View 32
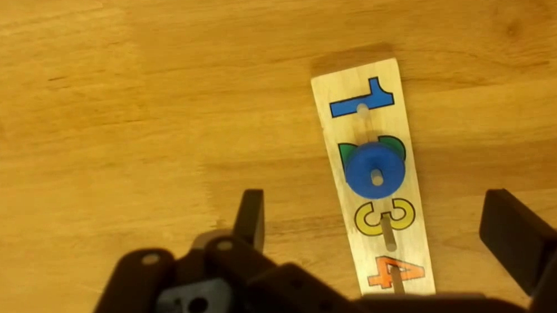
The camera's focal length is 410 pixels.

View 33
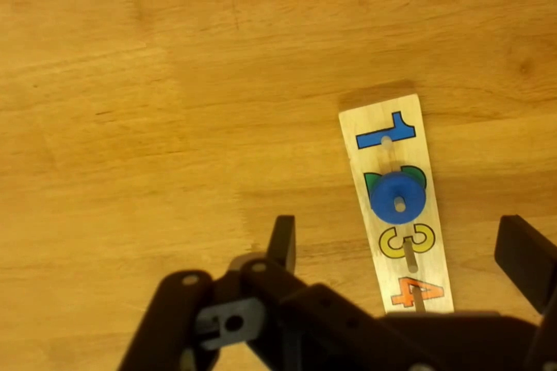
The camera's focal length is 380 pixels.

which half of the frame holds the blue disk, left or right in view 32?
Right.
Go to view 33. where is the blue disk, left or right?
Right.
